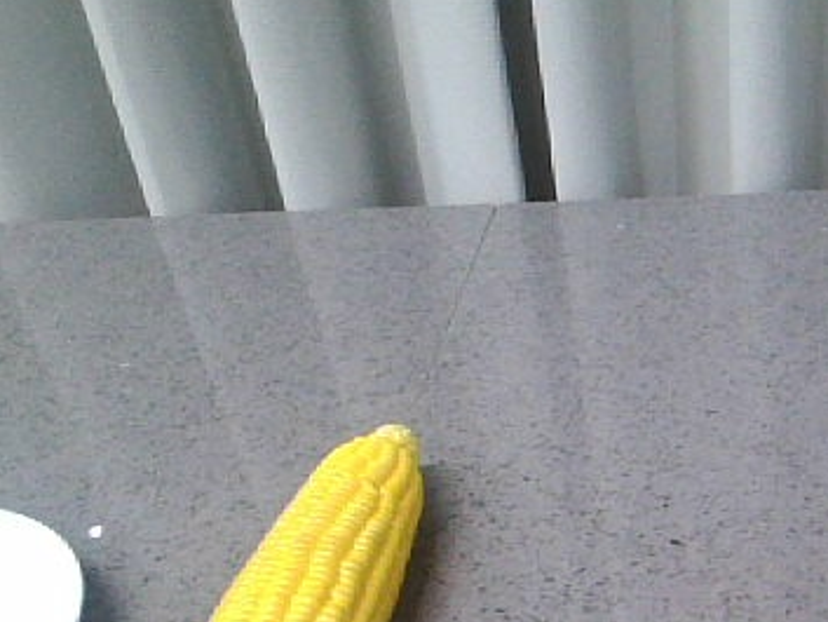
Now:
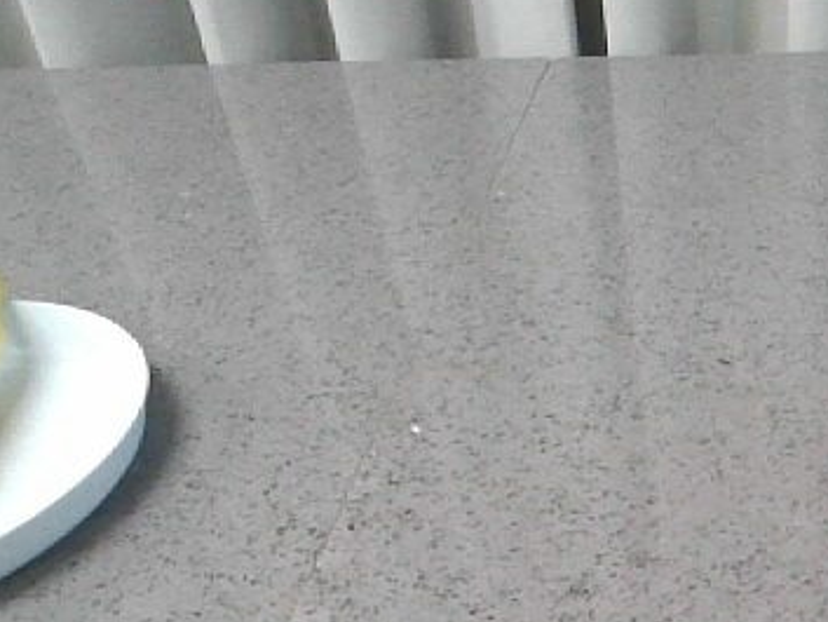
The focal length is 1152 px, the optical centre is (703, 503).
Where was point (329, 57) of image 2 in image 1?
[273, 206]
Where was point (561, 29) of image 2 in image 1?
[508, 172]
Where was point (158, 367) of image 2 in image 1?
[94, 567]
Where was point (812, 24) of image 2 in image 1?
[755, 163]
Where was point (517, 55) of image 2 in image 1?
[464, 201]
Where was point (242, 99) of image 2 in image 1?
[185, 256]
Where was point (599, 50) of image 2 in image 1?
[545, 194]
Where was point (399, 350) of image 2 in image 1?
hidden
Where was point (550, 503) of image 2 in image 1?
out of view
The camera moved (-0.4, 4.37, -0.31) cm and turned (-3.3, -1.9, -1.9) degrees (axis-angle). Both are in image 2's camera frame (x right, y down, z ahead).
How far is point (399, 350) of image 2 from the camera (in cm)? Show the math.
Match in image 1: hidden, so can't triangulate
Depth by eye ~ 45.5 cm
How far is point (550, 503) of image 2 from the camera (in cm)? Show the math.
Match in image 1: out of view, so can't triangulate
Depth by eye ~ 37.6 cm
